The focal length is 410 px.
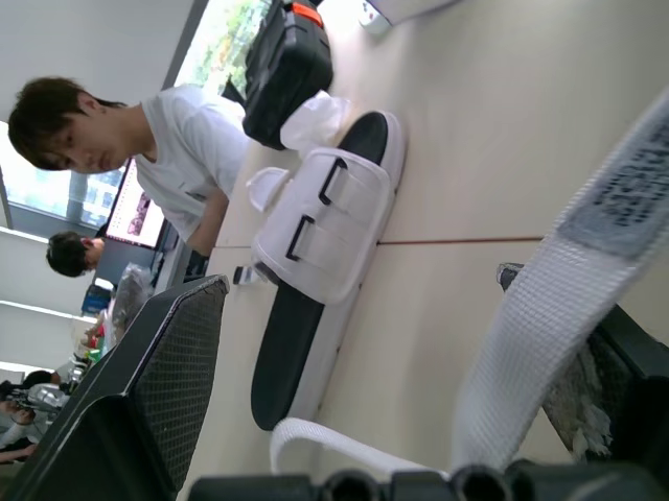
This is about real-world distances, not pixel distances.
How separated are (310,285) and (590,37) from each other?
0.660 feet

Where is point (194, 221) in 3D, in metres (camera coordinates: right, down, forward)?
(-0.349, -0.079, 1.006)

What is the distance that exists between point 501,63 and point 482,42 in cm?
2.9

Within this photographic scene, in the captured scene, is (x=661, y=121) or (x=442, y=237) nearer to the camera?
(x=661, y=121)

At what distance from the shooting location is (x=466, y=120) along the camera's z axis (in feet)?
0.761

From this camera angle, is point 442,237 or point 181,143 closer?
point 442,237

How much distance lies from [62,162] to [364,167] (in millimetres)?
886

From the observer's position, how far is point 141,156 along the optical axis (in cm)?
94.1

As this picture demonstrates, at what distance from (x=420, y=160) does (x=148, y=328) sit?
0.219 meters

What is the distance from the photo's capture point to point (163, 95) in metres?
0.917

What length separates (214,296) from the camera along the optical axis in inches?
3.73

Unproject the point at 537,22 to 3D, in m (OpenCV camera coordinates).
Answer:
(0.104, -0.120, 0.207)

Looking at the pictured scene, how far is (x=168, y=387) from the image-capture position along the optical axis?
0.068 meters

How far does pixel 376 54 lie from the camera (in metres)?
0.353

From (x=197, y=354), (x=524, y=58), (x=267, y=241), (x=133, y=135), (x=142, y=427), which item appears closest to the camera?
(x=142, y=427)

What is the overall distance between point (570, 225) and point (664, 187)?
0.047 feet

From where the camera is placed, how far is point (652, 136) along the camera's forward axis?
0.063 m

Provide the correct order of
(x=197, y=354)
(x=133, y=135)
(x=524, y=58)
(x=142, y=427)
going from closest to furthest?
1. (x=142, y=427)
2. (x=197, y=354)
3. (x=524, y=58)
4. (x=133, y=135)

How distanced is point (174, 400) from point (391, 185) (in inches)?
8.89

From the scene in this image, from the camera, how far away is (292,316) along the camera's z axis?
309mm

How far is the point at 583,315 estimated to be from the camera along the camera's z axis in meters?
0.064

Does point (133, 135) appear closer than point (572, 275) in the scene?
No

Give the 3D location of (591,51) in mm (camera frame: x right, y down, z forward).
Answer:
(112, -89, 176)
